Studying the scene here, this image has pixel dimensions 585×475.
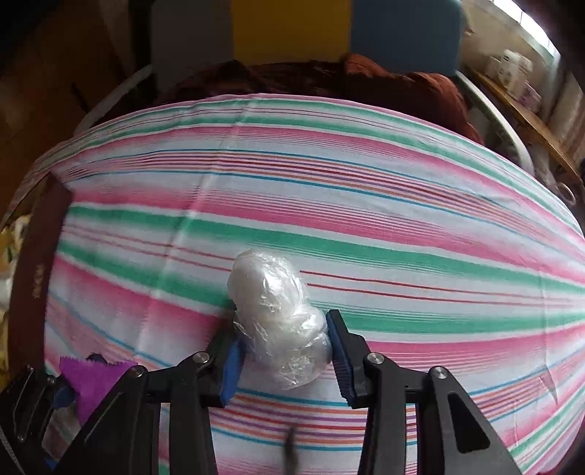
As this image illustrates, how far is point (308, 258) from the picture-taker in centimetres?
14.3

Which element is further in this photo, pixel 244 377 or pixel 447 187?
pixel 447 187

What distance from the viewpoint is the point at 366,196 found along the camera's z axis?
0.532ft

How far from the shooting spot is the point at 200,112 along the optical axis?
0.735ft

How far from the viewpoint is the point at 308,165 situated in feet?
0.576

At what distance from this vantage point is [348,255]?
14.3 cm

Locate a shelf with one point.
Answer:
(526,113)

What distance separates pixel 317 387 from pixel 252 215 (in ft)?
0.396

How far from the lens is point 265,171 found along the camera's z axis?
0.174 m

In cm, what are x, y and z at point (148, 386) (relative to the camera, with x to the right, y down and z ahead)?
(-5.2, 4.9, 6.2)

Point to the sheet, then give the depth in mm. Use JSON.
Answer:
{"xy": [402, 226], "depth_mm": 152}

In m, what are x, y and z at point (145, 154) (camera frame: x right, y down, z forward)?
(-0.160, -0.113, 0.198)

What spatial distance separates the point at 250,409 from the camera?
0.345 ft

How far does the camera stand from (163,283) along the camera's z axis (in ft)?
0.448

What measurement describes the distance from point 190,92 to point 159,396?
566 mm

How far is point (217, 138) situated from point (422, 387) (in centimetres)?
24.6

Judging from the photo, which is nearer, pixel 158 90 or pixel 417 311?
pixel 417 311

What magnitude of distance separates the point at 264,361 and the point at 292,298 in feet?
0.107

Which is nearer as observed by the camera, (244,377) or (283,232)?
(244,377)
